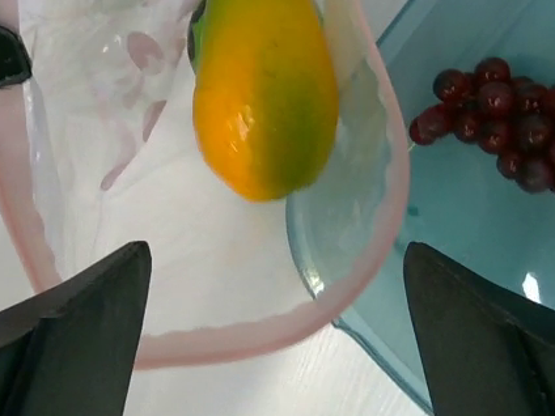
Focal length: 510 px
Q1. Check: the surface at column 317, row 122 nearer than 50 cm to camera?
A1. Yes.

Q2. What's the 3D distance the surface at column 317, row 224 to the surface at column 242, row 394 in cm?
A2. Approx. 18.0 cm.

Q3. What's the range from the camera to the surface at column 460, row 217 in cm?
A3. Approx. 33.1 cm.

